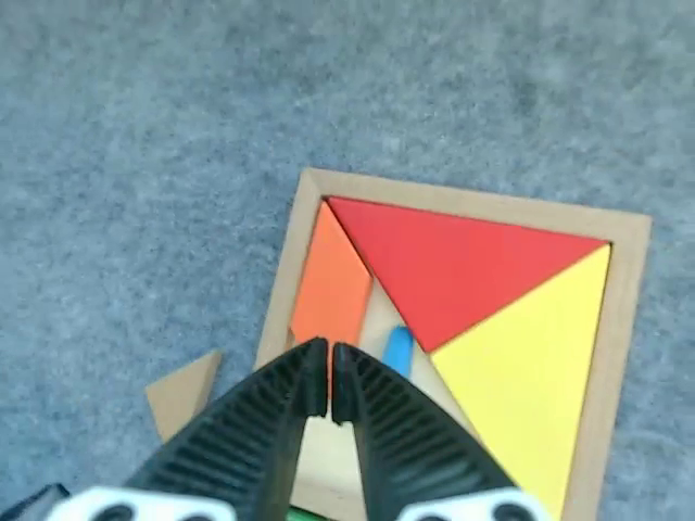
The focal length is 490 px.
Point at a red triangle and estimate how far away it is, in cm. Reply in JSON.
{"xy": [450, 263], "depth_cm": 16.6}
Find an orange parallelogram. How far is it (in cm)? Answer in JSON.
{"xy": [332, 289], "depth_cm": 17.6}
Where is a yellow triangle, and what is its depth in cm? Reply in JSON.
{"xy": [521, 375], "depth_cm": 15.5}
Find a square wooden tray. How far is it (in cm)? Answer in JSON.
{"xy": [467, 202], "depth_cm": 16.8}
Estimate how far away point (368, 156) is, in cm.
19.0
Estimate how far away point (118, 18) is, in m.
0.235
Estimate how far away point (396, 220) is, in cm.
17.3
